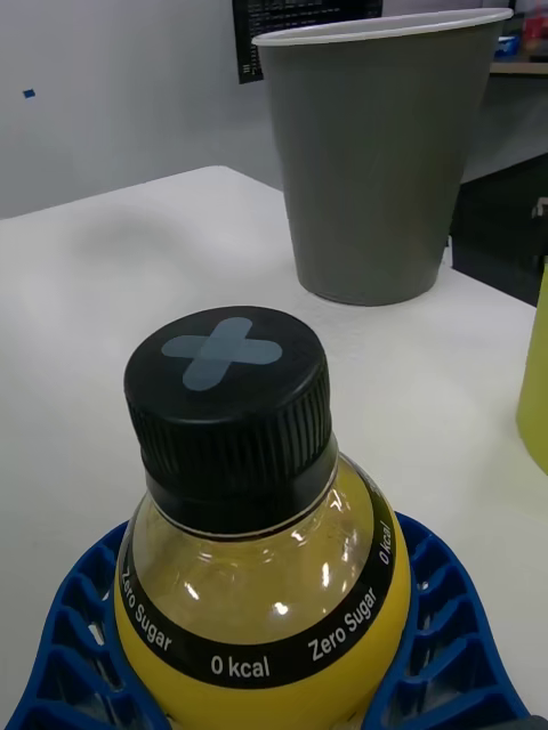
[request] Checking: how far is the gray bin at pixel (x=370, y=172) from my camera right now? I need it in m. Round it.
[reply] 0.37 m.
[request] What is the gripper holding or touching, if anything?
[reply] A bottle with a yellow body and a black cap is between the gripper's fingers.
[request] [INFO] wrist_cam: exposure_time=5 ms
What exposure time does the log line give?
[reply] 5 ms
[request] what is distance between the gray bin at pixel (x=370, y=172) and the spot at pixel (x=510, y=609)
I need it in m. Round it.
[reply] 0.32 m.
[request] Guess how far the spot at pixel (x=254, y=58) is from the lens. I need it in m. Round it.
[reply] 1.38 m.
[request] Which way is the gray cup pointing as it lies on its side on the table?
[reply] The gray cup isn't lying on its side; it is standing upright.
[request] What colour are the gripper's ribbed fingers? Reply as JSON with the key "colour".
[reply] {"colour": "blue"}
